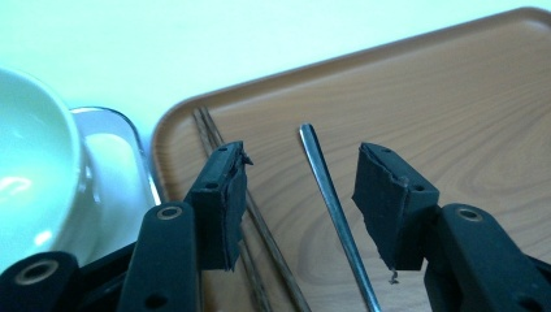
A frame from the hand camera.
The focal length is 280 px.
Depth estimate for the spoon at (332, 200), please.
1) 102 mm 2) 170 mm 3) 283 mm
2
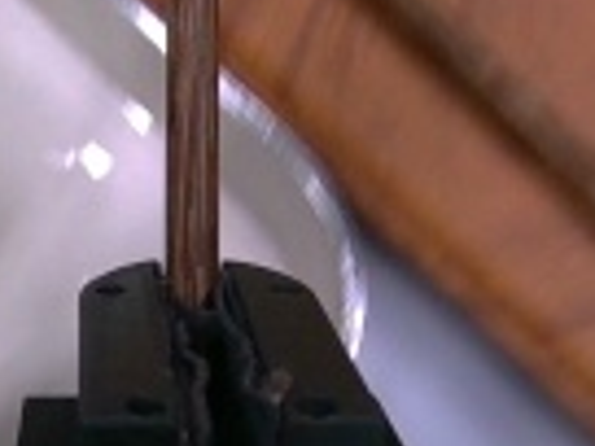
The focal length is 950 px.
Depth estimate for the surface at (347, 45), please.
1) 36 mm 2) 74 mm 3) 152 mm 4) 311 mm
3
